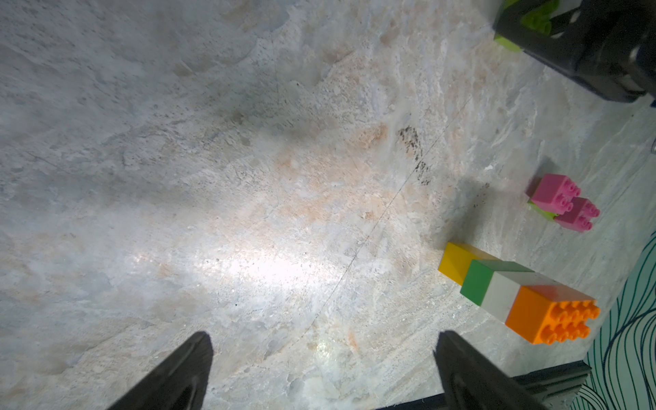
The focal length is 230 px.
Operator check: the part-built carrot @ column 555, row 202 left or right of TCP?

right

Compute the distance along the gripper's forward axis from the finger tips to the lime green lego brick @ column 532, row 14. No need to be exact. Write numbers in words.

six inches

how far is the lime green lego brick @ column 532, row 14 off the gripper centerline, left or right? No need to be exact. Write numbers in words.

right six inches

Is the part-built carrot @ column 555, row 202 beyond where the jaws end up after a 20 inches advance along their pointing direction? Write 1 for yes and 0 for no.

0

